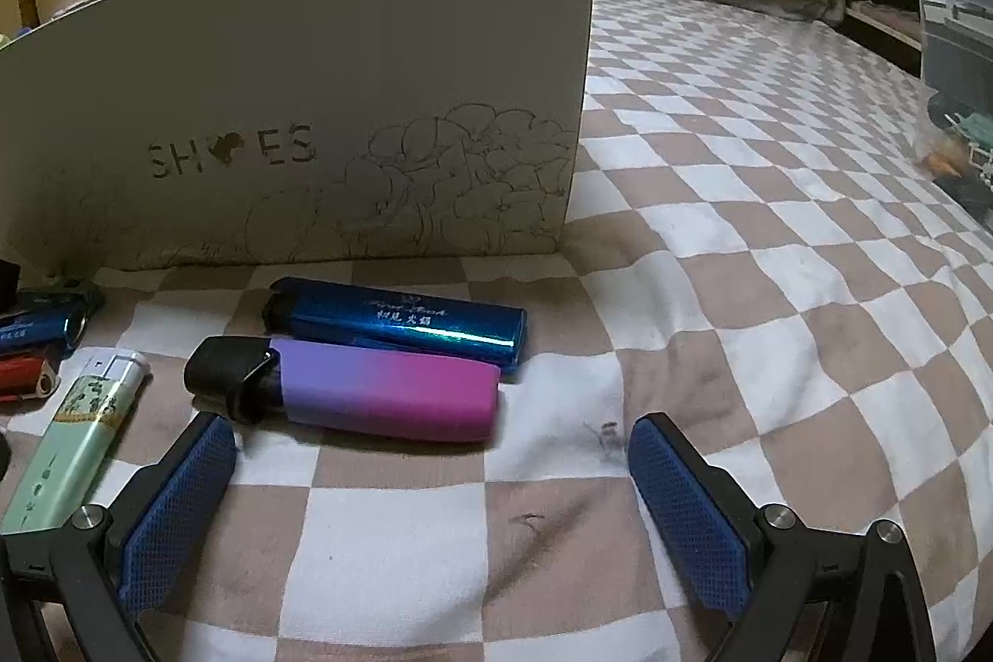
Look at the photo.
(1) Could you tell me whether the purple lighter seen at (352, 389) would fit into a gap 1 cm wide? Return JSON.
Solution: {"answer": false}
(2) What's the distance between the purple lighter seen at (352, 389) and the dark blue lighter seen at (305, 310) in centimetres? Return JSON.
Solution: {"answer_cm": 3.9}
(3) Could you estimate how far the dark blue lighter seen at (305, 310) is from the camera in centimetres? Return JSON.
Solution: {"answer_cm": 13.5}
